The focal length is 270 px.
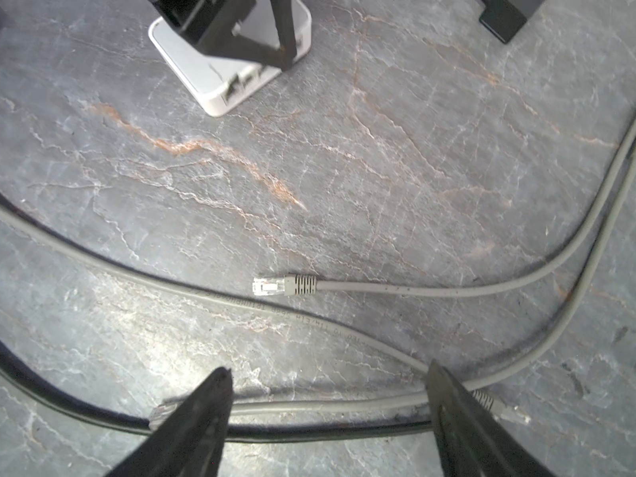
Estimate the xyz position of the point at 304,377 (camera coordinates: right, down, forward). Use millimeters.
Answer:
(-9, 91, 190)

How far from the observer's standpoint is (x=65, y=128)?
201mm

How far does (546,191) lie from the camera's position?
21.8cm

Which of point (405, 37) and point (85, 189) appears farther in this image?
point (405, 37)

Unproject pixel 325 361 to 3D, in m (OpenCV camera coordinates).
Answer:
(0.006, 0.081, 0.192)

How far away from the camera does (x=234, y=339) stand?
0.191 meters

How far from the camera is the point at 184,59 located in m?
0.183

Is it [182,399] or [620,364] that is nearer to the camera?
[182,399]

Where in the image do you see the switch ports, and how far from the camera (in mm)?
(245, 82), 195 mm

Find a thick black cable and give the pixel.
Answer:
(67, 408)

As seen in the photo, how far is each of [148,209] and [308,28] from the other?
0.173 metres

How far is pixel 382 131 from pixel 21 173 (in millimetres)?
265

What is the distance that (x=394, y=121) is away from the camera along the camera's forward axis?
21.7cm

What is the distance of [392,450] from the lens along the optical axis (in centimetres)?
18.8

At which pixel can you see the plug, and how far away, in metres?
(270, 286), 0.186 metres

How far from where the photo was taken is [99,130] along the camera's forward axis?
20.3cm

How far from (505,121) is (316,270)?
0.203 metres

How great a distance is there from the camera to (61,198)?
195mm

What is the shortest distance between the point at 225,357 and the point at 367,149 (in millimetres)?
178
